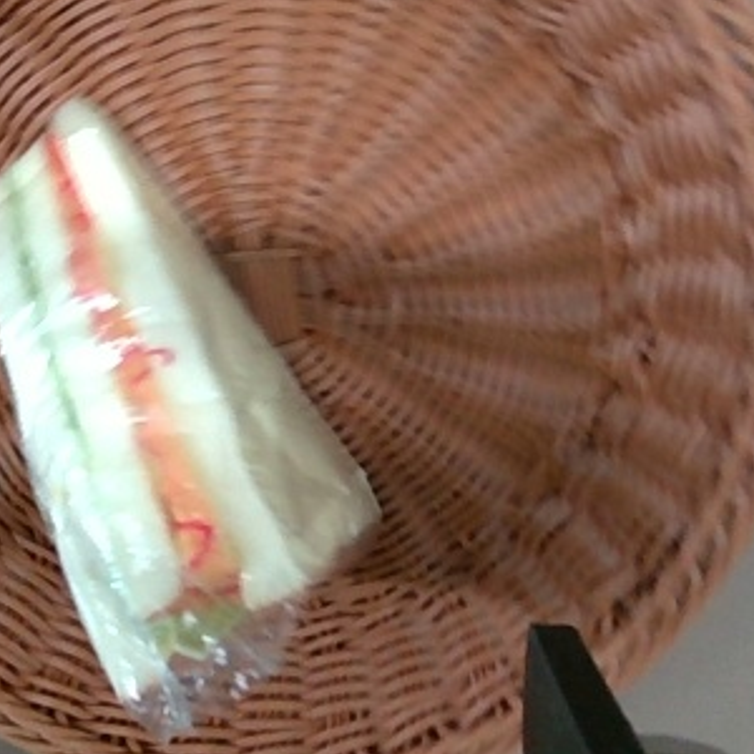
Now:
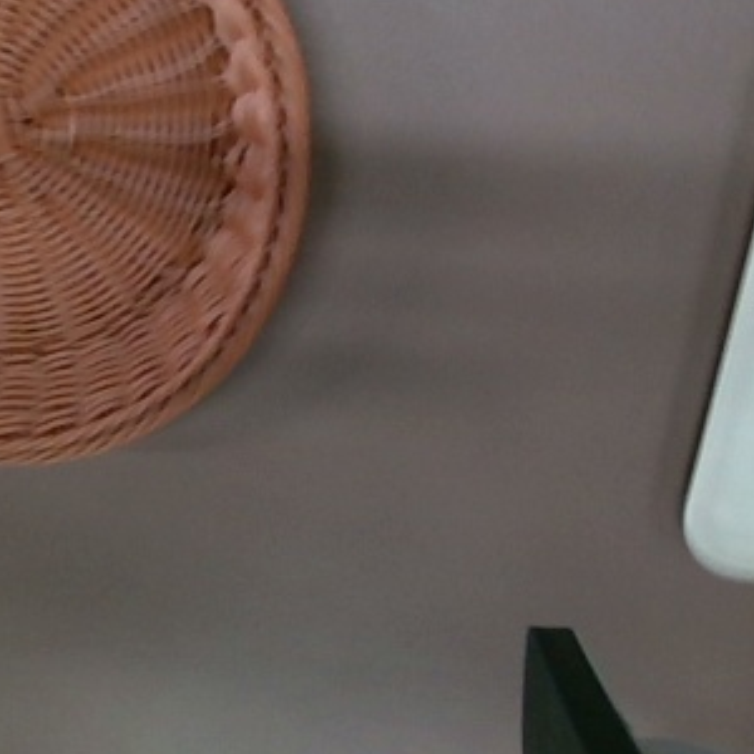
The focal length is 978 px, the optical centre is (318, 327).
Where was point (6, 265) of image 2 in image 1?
hidden
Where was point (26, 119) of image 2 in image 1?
[329, 291]
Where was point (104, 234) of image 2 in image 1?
[418, 457]
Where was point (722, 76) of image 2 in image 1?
out of view
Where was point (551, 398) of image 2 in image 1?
out of view
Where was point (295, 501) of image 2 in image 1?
out of view
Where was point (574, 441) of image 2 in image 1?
out of view
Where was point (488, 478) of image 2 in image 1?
out of view
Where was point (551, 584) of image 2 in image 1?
out of view
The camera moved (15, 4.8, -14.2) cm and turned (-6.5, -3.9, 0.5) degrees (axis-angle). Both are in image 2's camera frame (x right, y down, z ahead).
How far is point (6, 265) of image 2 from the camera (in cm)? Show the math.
Same point in image 1: hidden, so can't triangulate
Depth ≈ 45.5 cm
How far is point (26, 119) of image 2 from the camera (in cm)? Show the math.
Same point in image 1: (329, 291)
Lens distortion: small
Without the rotation = (329, 291) rotated by (6.5, 3.9, -0.5) degrees = (395, 178)
Shift in x = 395 - 26 = 369 px
Pixels from centre = 395 - 318 = 77 px
Depth = (focal length × move right - pixels from centre × move ahead) / shift = (978 × 15 - 77 × (-14.2)) / 369 = (14670 - (-1093.4)) / 369 = 15763.4 / 369 = 42.7 cm
